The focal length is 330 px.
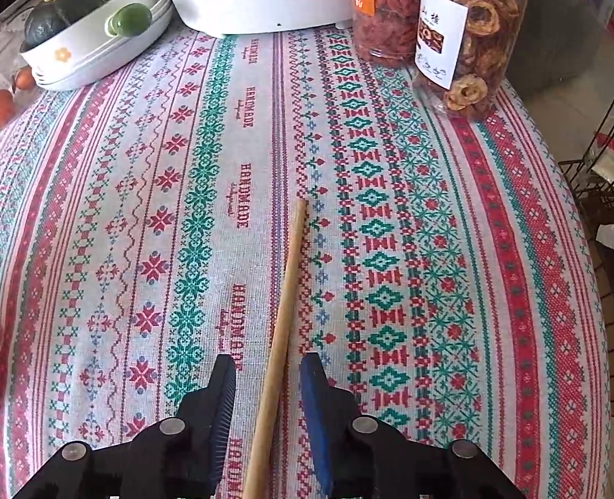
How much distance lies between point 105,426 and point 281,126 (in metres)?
0.193

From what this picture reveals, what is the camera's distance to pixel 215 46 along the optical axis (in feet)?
0.784

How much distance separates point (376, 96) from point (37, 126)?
1.037 ft

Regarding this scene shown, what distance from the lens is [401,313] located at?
0.454ft

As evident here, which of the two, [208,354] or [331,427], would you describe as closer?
[331,427]

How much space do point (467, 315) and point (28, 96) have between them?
491 millimetres

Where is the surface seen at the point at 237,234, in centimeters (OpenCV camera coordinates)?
(-3.4, -0.8, 16.2)

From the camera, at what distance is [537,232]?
5.79 inches

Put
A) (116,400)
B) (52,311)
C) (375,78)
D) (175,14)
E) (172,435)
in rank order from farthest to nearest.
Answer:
1. (175,14)
2. (375,78)
3. (52,311)
4. (116,400)
5. (172,435)

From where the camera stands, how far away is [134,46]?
231mm

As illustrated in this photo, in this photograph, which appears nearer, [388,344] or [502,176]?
[388,344]

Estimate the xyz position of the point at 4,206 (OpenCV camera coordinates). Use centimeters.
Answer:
(-25.8, -4.6, 19.4)

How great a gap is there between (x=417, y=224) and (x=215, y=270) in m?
0.101

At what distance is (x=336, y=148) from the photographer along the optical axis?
0.179m

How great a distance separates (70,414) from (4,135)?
342 millimetres

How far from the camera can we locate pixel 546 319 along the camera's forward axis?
0.419 ft

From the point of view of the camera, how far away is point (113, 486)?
52 mm

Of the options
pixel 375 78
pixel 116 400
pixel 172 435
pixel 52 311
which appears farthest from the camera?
pixel 375 78

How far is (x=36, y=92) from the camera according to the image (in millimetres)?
269

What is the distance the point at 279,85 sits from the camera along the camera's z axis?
206 millimetres

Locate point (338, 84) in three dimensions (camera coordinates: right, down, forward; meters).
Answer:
(0.023, -0.111, 0.202)

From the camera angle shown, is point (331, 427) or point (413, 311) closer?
point (331, 427)

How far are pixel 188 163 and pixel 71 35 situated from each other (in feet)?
0.595
